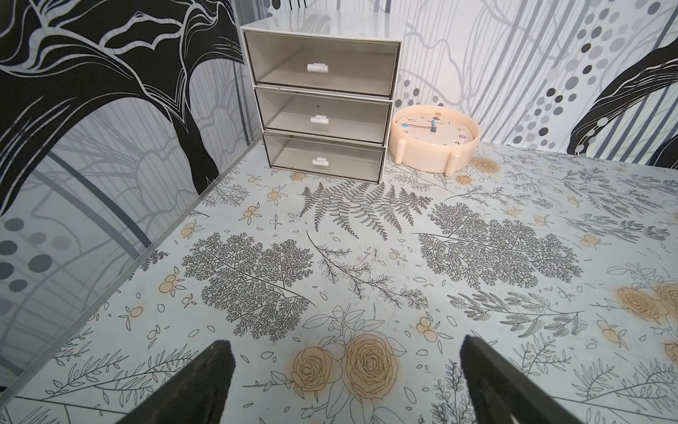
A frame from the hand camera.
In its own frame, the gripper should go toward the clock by 12.1 centimetres right and 3.9 centimetres up.
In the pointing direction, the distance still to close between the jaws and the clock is 32.8 centimetres.
